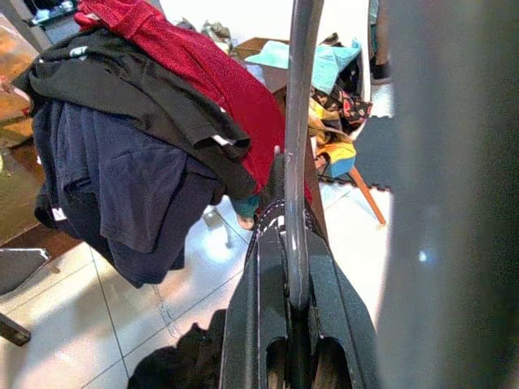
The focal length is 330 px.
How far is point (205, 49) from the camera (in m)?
0.510
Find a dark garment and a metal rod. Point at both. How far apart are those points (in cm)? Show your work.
Dark garment: at (94, 70), depth ≈ 45.8 cm
Metal rod: at (302, 287), depth ≈ 7.3 cm
Offset across the image ≈ 30.0 cm
Depth offset = 45.8 - 7.3 = 38.5 cm
Distance = sqrt(offset across the image^2 + depth offset^2) = sqrt(30.0^2 + 38.5^2) = 48.8 cm
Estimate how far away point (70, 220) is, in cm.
46.1
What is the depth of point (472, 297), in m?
0.067
